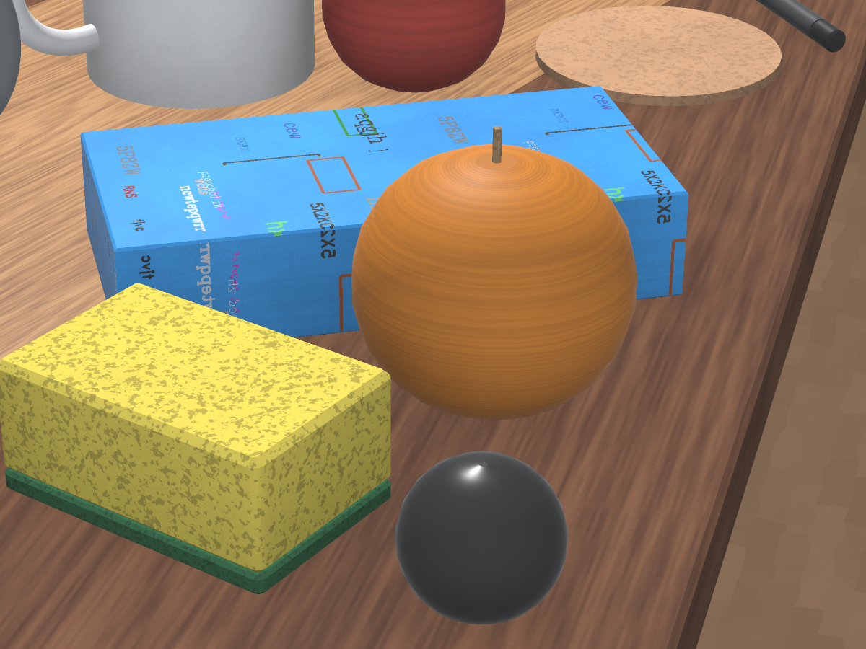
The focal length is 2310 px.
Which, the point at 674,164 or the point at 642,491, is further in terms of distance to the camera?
the point at 674,164

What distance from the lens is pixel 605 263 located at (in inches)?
24.96

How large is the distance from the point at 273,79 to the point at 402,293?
0.26 m

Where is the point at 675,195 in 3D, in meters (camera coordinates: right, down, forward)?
(0.075, -0.040, 0.717)

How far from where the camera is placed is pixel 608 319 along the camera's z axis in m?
0.64

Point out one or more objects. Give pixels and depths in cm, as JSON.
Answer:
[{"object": "coaster", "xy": [659, 55], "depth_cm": 90.6}]

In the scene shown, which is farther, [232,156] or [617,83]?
[617,83]

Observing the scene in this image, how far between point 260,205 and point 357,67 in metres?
0.17

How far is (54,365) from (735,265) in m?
0.25

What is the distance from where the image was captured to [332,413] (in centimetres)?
59.2

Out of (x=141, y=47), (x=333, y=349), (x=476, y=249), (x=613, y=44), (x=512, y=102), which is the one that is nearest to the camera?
(x=476, y=249)

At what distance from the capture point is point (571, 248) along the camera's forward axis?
62.7 centimetres

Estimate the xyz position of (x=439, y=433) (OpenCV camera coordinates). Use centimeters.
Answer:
(0.2, 3.1, 65.9)

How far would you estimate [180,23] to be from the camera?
849mm

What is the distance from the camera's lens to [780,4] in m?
0.95

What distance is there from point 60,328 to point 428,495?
0.417ft

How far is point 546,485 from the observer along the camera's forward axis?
0.57 m

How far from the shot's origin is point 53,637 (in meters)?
0.57
